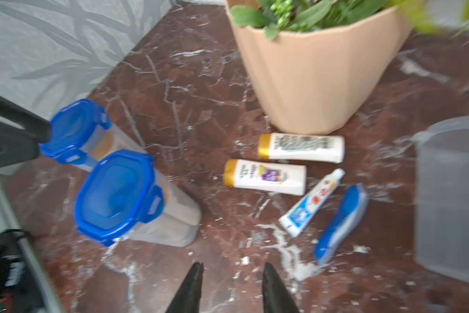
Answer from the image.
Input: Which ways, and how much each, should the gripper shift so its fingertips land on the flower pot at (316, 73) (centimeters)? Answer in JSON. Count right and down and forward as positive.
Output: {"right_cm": 8.2, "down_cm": -7.1, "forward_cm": 14.4}
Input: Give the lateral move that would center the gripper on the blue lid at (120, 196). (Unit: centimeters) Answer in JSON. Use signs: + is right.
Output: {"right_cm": -10.6}
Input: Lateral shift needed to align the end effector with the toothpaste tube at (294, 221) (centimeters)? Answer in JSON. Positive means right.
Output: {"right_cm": 8.5}
